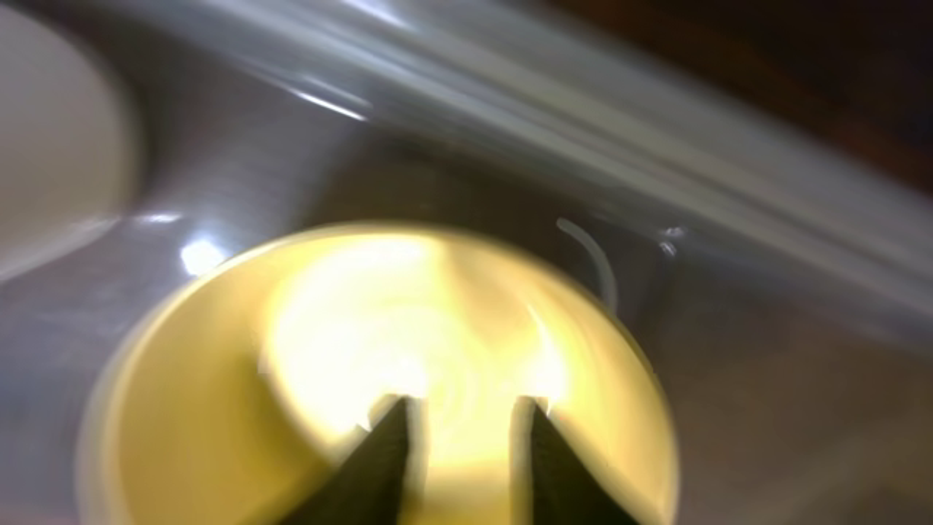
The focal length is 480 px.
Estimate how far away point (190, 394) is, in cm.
12.6
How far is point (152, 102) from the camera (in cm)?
12.3
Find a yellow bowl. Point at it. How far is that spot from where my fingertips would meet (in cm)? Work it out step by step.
Where the fingertips would meet: pixel (461, 434), depth ≈ 9.5 cm
Yellow bowl: pixel (212, 436), depth ≈ 13.0 cm
Ahead = object depth - fingertip depth = 13.0 - 9.5 = 3.5 cm
Right of the fingertips ≈ -6.9 cm
Down from the fingertips ≈ 1.4 cm
Distance = √(ahead² + right² + down²) = √(3.5² + (-6.9)² + 1.4²) = 7.9 cm
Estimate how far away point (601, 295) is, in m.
0.14
